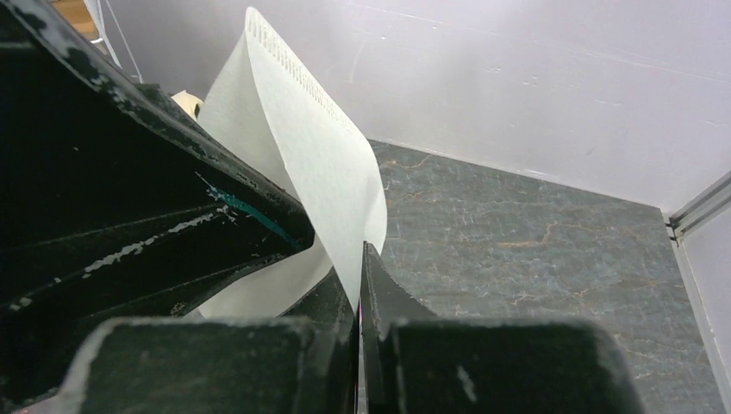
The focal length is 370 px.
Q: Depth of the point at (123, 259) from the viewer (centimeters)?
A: Depth: 7.8 cm.
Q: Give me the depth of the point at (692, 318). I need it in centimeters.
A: Estimated at 53.8 cm.
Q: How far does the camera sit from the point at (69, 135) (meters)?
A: 0.062 m, roughly.
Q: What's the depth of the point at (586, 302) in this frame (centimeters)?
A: Depth: 53.8 cm.
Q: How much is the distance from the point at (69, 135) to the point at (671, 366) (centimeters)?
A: The distance is about 66.8 cm.
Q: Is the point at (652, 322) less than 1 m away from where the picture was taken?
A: Yes.
